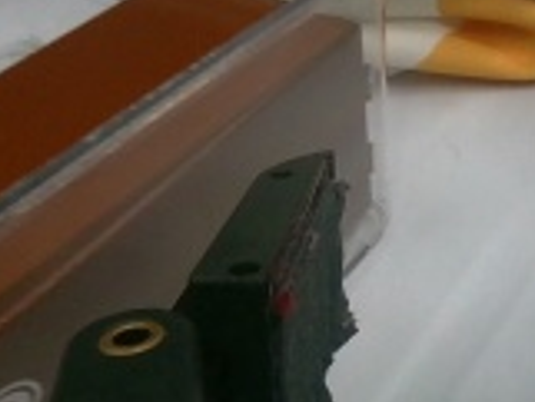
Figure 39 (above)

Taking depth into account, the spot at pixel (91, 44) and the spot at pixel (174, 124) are 3 cm apart.
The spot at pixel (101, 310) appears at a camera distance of 12 cm.
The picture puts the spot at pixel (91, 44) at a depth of 15 cm.
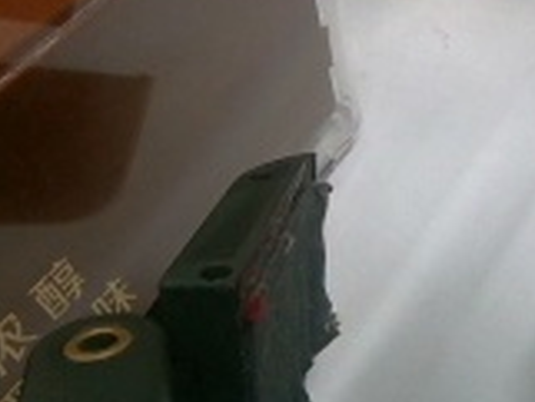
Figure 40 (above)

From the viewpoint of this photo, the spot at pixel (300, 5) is 12 cm away.
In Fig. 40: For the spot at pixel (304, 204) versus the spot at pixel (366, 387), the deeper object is the spot at pixel (366, 387).
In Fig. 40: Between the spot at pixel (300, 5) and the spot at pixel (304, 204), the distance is 5 cm.
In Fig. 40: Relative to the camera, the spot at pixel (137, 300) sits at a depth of 12 cm.
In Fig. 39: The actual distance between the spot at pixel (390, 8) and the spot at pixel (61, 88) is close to 12 cm.
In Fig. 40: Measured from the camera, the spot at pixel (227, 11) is 11 cm away.
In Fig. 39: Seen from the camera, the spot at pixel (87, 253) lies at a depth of 11 cm.
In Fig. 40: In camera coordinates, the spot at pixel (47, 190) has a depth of 10 cm.
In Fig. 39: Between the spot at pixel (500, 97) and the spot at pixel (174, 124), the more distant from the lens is the spot at pixel (500, 97).
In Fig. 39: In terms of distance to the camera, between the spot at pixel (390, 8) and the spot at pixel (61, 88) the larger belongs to the spot at pixel (390, 8).
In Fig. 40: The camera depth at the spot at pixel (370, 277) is 13 cm.
